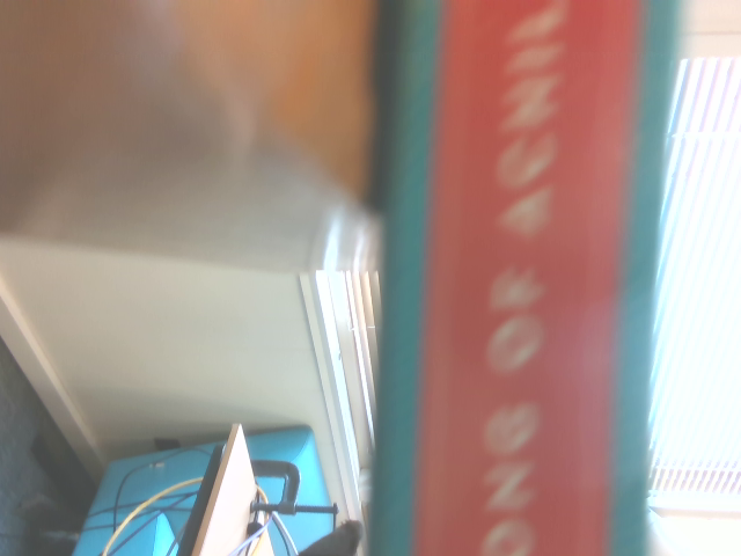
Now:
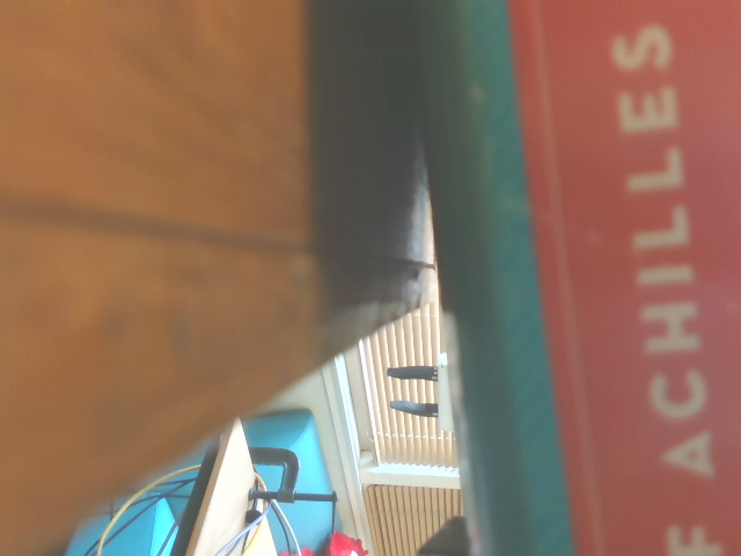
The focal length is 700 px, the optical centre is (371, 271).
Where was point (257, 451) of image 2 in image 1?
[259, 463]
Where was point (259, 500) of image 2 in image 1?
[261, 513]
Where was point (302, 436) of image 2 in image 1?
[303, 450]
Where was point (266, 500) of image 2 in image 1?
[268, 513]
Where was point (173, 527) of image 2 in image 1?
[172, 544]
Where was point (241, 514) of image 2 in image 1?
[242, 527]
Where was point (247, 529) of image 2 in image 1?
[248, 541]
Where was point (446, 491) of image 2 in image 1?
hidden
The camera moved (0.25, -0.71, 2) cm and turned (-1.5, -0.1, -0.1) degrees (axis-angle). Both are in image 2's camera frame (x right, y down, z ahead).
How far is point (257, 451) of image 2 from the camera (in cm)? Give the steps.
In image 1: (259, 463)
Lens distortion: small
Corrected for the turn = (259, 463) rotated by (1.5, 0.1, 0.1) degrees = (261, 443)
Parallax in y = 443 - 451 = -8 px, too small to triangulate
Estimated depth: about 133.2 cm
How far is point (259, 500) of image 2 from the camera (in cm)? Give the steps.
In image 1: (261, 513)
Lens distortion: small
Corrected for the turn = (261, 513) rotated by (1.5, 0.1, 0.1) degrees = (263, 492)
Parallax in y = 492 - 500 = -8 px, too small to triangulate
Estimated depth: about 125.0 cm
